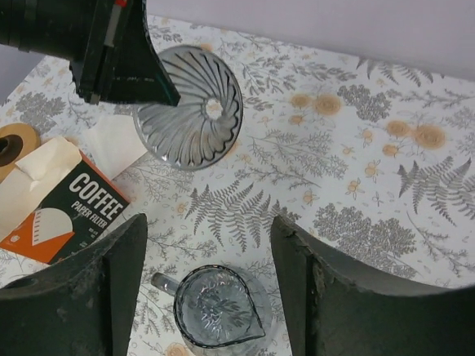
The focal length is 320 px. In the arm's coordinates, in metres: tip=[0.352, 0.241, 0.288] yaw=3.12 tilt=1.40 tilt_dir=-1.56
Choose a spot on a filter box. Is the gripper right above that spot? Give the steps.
Filter box: pixel (68, 215)
Going straight down, the gripper lands at: (243, 294)
Gap right in the image ~ -0.216 m
Gap up in the image ~ 0.106 m
Image right, in the arm's axes = (cos(yaw), sin(yaw)) = (cos(3.12), sin(3.12)) = (-1.000, 0.022)
Image up, in the arm's axes = (-sin(yaw), cos(yaw)) = (-0.022, -1.000)
Move = gap right * image right + gap up * image up = -0.216 * (-1.000, 0.022) + 0.106 * (-0.022, -1.000) = (0.214, -0.111) m
Target = tip + move = (0.352, 0.241) + (0.214, -0.111) = (0.566, 0.130) m
Length of the move = sqrt(0.214**2 + (-0.111)**2) = 0.241 m
Lined up (within 0.02 m)? 0.241 >= 0.02, so no
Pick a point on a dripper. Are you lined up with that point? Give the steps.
Dripper: pixel (191, 108)
Going straight down, the gripper lands at: (243, 294)
Gap right in the image ~ -0.031 m
Gap up in the image ~ 0.153 m
Image right, in the arm's axes = (cos(yaw), sin(yaw)) = (cos(3.12), sin(3.12)) = (-1.000, 0.022)
Image up, in the arm's axes = (-sin(yaw), cos(yaw)) = (-0.022, -1.000)
Move = gap right * image right + gap up * image up = -0.031 * (-1.000, 0.022) + 0.153 * (-0.022, -1.000) = (0.028, -0.154) m
Target = tip + move = (0.352, 0.241) + (0.028, -0.154) = (0.380, 0.087) m
Length of the move = sqrt(0.028**2 + (-0.154)**2) = 0.157 m
Lined up (within 0.02 m)? 0.157 >= 0.02, so no
